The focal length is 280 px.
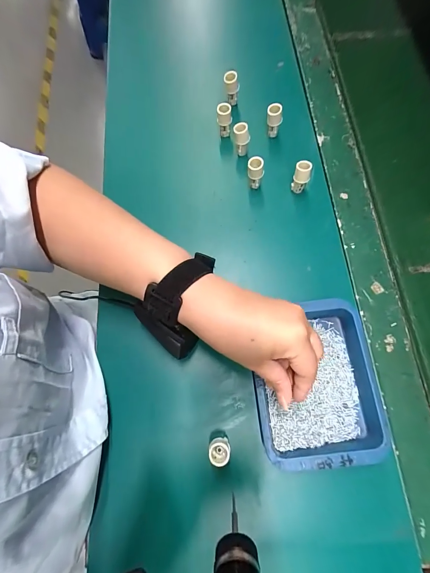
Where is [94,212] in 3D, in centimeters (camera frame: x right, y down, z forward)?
(-11.2, -6.8, 26.1)

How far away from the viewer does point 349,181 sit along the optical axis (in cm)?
37.6

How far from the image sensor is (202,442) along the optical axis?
1.079 ft

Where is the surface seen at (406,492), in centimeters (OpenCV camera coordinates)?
(18.5, 20.0, 27.3)

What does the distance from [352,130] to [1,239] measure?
446mm

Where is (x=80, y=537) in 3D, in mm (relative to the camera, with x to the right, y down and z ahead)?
(-118, 220, 247)

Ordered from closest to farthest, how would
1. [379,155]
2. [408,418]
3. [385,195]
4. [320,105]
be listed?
[408,418]
[320,105]
[379,155]
[385,195]

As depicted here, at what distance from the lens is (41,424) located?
206 mm

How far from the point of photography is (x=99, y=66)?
141.7cm

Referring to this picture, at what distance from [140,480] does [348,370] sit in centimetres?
26.1

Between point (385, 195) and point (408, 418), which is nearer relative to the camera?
point (408, 418)

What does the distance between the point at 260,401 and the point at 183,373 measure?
0.101 metres

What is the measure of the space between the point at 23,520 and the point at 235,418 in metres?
0.211

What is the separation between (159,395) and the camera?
0.340 metres

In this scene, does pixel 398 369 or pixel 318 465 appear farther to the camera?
pixel 398 369

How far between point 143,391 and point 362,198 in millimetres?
371

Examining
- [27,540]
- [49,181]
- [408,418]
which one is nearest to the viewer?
[27,540]

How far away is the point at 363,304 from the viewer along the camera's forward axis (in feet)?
1.077

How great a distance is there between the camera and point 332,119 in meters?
0.402

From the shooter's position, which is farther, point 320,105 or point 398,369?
point 320,105

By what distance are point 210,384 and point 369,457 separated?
17.1 cm

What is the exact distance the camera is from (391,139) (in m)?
0.746

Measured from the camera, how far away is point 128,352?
0.339 metres
